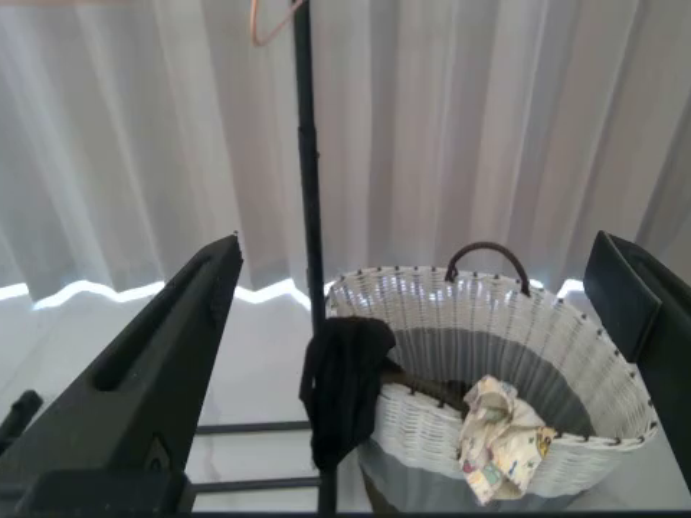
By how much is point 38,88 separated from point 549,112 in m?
1.270

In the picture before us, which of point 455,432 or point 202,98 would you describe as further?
point 202,98

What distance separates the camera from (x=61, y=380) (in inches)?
47.95

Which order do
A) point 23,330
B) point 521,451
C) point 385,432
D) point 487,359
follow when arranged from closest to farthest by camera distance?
point 521,451
point 385,432
point 487,359
point 23,330

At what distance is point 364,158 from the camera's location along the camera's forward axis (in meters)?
1.248

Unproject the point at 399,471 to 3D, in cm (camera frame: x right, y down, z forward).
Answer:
(8.4, 33.1, 71.8)

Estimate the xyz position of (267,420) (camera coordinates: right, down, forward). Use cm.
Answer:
(-18.6, 38.5, 112.0)

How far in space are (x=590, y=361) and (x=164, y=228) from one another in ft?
3.775

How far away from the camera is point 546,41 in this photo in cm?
107.9

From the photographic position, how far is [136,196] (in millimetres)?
1315

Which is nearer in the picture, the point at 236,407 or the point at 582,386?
the point at 582,386

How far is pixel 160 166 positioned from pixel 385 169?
1.980 ft

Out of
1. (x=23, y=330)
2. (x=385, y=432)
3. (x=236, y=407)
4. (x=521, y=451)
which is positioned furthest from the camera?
(x=23, y=330)

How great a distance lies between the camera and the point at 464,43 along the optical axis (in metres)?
1.087

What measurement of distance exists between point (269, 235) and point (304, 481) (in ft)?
2.299

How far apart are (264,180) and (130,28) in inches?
18.37

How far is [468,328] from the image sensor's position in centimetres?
90.6

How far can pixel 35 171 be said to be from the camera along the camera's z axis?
1.301 meters

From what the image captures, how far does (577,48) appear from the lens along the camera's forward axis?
3.562 feet

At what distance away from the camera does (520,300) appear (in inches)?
32.05

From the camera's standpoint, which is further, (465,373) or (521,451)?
(465,373)

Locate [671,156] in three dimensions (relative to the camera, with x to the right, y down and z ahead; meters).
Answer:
(0.895, -0.284, 1.207)

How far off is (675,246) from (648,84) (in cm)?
46.2
